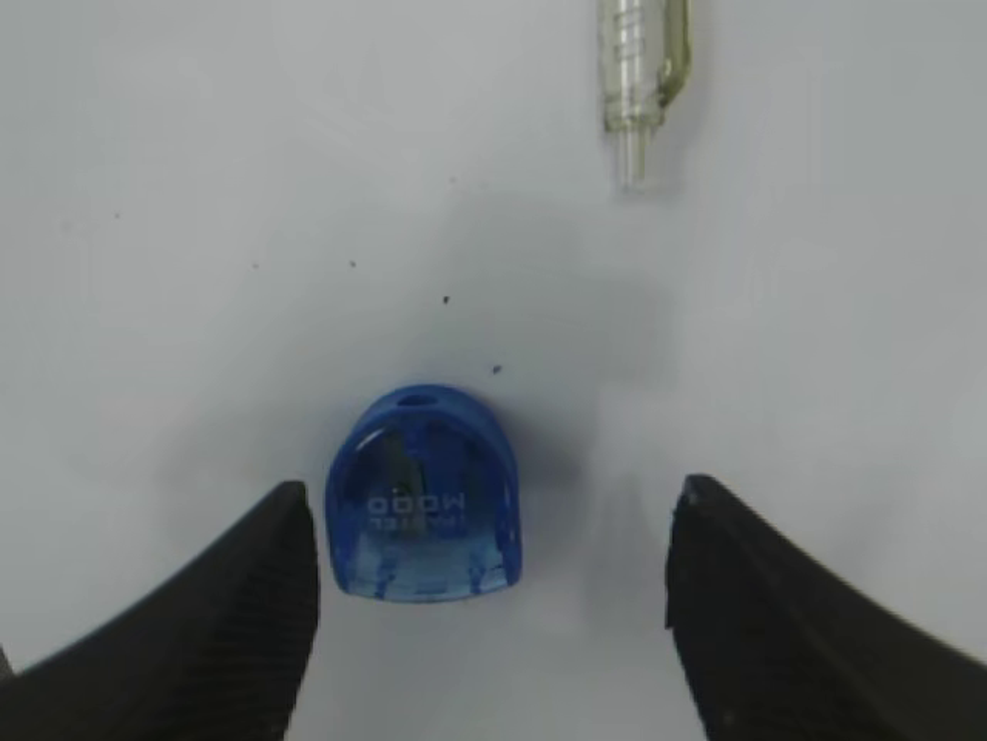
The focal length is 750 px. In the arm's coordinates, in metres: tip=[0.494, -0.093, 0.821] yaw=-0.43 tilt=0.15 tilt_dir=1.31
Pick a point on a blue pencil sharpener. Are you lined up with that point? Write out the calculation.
Blue pencil sharpener: pixel (427, 500)
Spot straight below the gripper: (490, 452)
Error right in the image ≈ -0.011 m
Error up in the image ≈ -0.009 m
Image right, in the arm's axes = (cos(yaw), sin(yaw)) = (cos(-0.43), sin(-0.43)) = (0.909, -0.417)
Image up, in the arm's axes = (-sin(yaw), cos(yaw)) = (0.417, 0.909)
Move = error right * image right + error up * image up = -0.011 * (0.909, -0.417) + (-0.009) * (0.417, 0.909) = (-0.014, -0.004) m
New position = tip + move = (0.494, -0.093) + (-0.014, -0.004) = (0.480, -0.097) m
Distance to move = sqrt((-0.014)^2 + (-0.004)^2) = 0.015 m
Lined up (within 0.02 m)? 0.015 < 0.02, so yes
